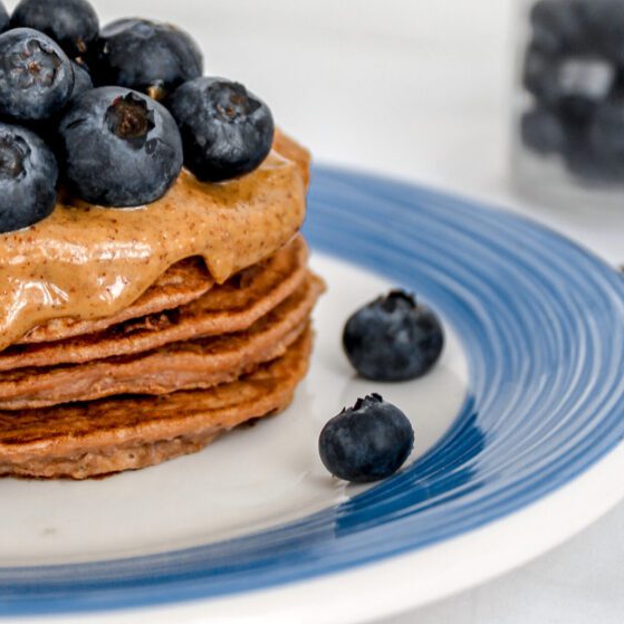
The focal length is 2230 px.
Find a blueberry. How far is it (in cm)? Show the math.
Position in the image: (120, 147)
Endpoints: (67, 109), (171, 185)
Size in pixels = sqrt((171 - 67)^2 + (185 - 109)^2) = 129 px
Physical size ≈ 1.9 cm
Distance = focal length * physical size / size in pixels = 2230 * 1.9 / 129 = 32.8 cm
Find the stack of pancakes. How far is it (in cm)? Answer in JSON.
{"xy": [80, 378], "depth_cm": 34.6}
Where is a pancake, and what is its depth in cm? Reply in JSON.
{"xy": [68, 425], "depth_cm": 34.8}
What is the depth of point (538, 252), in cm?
41.3
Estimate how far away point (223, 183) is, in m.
0.359
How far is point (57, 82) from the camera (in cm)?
33.9
